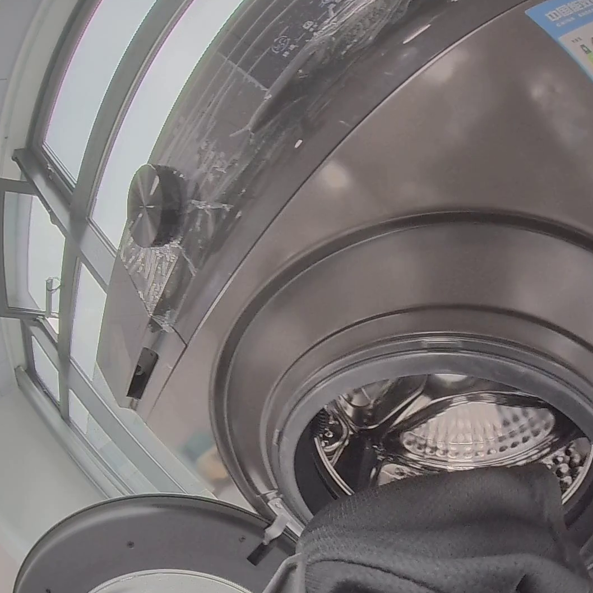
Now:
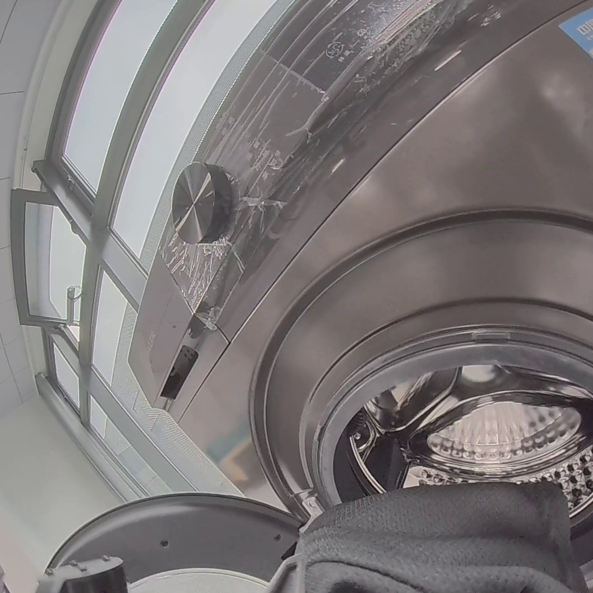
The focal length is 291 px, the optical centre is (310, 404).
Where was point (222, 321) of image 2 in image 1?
[178, 323]
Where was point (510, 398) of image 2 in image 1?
[484, 399]
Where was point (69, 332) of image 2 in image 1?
[48, 324]
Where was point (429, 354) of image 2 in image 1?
[381, 361]
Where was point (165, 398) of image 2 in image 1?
[131, 397]
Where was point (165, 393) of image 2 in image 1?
[131, 392]
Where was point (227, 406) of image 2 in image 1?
[189, 407]
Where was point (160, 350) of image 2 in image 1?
[123, 350]
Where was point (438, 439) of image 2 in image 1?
[412, 437]
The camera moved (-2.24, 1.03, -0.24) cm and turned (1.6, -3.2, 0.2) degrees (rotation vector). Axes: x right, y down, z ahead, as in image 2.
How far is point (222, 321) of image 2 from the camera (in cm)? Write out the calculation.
Same point in image 1: (178, 323)
Lens distortion: too large to triangulate
Depth ≈ 23.5 cm
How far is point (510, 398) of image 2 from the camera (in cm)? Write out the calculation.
Same point in image 1: (484, 399)
Lens distortion: too large to triangulate
Depth ≈ 43.1 cm
